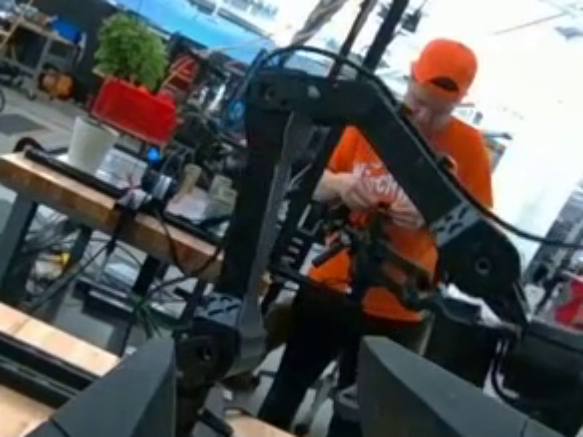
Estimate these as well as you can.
- The spot at (72, 312) and the spot at (308, 2): which one is nearer to the camera?
= spot at (72, 312)
- I need the actual distance from the spot at (442, 12) to the spot at (72, 312), not the on-screen one. Give it in m. Digits only.
= 4.0
- I'd like the distance from the camera to the spot at (46, 108). Give it in m. Digits only.
= 5.8
- Find the distance between the spot at (314, 418) and the camera. Give it in m. Digits only.
= 2.0
- Less than 0.35 meters from the camera: is that where the spot at (42, 392) is?
= No
